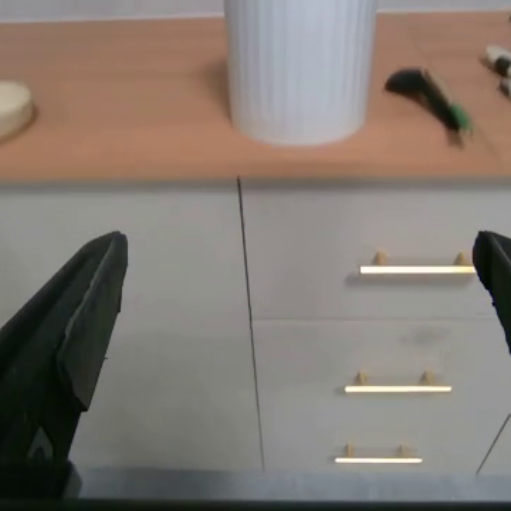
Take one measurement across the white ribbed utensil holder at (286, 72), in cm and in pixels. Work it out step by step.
Real span: about 13.1 cm
Edge pixels: (229, 72), (369, 72)
Span in the image = 369 - 229 = 140 px
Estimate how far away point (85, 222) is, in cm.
49.4
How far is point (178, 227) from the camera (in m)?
0.493
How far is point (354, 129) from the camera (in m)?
0.457
